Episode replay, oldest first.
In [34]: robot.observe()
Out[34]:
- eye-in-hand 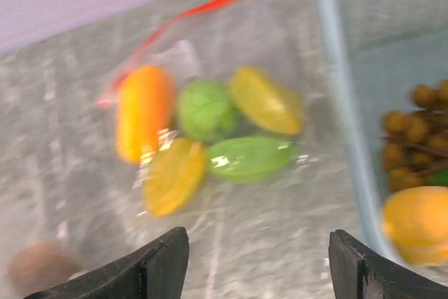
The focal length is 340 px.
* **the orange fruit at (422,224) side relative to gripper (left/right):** right
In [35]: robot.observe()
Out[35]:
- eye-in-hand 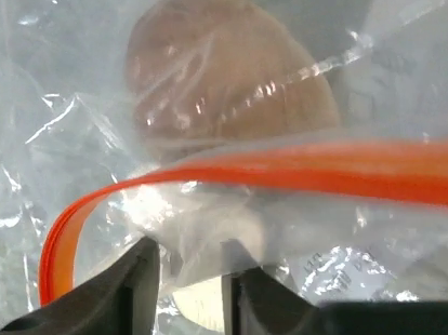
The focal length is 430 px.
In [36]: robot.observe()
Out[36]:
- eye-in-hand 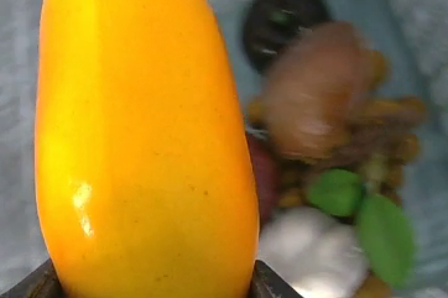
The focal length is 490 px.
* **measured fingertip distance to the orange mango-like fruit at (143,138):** 5 centimetres
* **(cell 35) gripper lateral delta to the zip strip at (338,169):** 5 centimetres right
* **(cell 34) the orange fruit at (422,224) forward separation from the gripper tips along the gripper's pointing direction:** 5 centimetres
